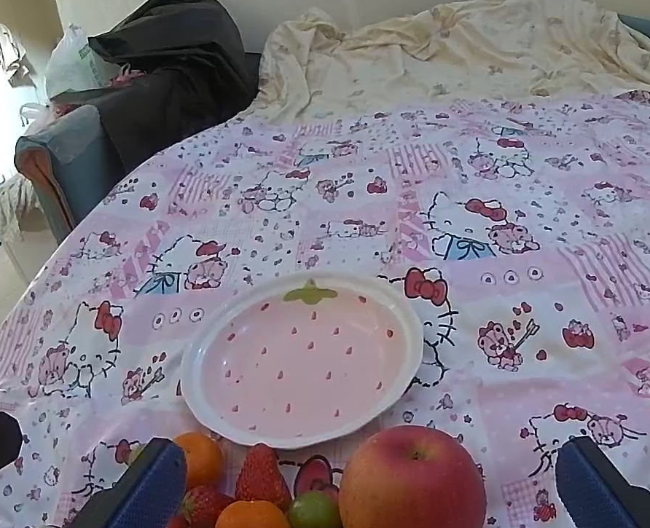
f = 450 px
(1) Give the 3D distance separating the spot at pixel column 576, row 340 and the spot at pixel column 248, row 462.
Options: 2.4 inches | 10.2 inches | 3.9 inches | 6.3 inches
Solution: 10.2 inches
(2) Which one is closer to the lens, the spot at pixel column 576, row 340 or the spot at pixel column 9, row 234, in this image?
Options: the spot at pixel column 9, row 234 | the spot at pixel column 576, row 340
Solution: the spot at pixel column 576, row 340
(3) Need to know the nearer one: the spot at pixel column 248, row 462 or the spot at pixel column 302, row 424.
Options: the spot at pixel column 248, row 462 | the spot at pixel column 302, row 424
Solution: the spot at pixel column 248, row 462
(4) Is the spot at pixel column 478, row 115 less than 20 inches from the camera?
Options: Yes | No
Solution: No
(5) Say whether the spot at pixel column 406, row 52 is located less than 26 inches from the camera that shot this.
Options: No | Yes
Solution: No
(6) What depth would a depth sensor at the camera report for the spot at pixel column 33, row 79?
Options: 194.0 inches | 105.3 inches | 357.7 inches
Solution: 105.3 inches
